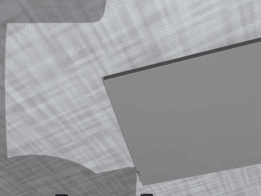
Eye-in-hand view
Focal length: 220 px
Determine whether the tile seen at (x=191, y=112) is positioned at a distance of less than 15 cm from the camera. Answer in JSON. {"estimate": true}
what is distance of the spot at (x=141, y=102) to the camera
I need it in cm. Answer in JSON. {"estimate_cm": 9.1}
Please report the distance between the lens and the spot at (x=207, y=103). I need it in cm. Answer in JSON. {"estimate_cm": 9.2}
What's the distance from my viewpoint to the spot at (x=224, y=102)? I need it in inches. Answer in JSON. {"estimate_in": 3.6}
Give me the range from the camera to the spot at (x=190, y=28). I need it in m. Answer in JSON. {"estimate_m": 0.078}
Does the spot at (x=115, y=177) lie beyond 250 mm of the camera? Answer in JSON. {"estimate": false}
